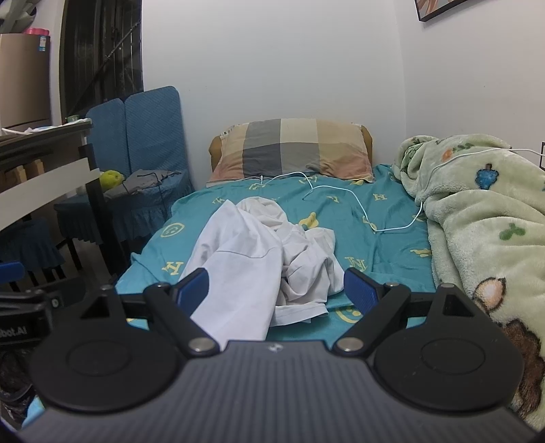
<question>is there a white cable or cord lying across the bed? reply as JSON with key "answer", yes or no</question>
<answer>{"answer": "yes"}</answer>
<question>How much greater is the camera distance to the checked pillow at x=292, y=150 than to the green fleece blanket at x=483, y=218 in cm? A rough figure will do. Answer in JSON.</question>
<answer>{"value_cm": 81}</answer>
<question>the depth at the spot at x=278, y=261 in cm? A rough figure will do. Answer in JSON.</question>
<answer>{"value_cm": 36}</answer>
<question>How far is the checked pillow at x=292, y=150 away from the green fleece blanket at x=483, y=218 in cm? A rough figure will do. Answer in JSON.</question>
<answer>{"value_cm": 90}</answer>
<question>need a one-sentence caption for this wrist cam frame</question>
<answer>A black gripper faces a bed with a crumpled pale cloth lying on it in a white-walled room.</answer>
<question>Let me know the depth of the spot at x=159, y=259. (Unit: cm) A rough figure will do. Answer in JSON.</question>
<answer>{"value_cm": 52}</answer>
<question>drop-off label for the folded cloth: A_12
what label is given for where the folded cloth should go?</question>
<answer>The folded cloth should go to A_12.</answer>
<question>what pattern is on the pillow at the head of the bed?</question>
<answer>wide checks or colour blocks</answer>
